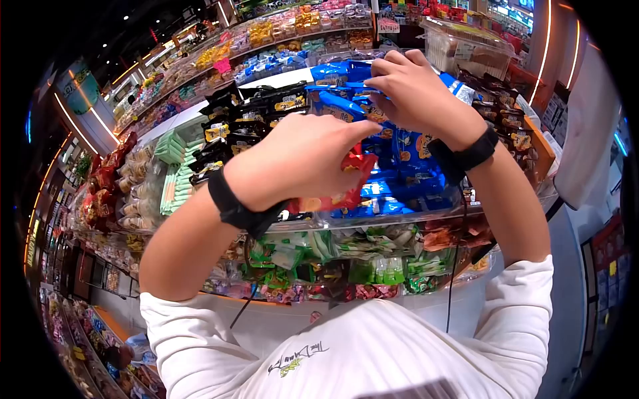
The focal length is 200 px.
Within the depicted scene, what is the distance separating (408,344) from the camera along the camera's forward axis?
0.224 meters

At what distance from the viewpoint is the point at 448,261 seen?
0.767 meters

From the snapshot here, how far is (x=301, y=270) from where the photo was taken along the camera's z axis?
2.832 feet

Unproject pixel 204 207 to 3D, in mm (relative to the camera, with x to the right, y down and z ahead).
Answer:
(-107, 4, 156)

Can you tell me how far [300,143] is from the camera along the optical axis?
0.172 metres

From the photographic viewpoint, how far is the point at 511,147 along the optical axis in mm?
279

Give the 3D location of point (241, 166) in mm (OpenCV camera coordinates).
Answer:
(-75, -32, 166)

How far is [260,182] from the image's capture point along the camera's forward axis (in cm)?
16.0

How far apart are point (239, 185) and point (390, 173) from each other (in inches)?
10.87

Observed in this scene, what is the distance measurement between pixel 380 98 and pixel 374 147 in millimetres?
134

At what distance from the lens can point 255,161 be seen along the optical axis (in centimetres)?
16.6

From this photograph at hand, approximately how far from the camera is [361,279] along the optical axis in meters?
0.791

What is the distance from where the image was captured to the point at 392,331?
0.278 metres

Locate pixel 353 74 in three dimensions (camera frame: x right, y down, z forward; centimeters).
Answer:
(5.1, -24.5, 33.1)
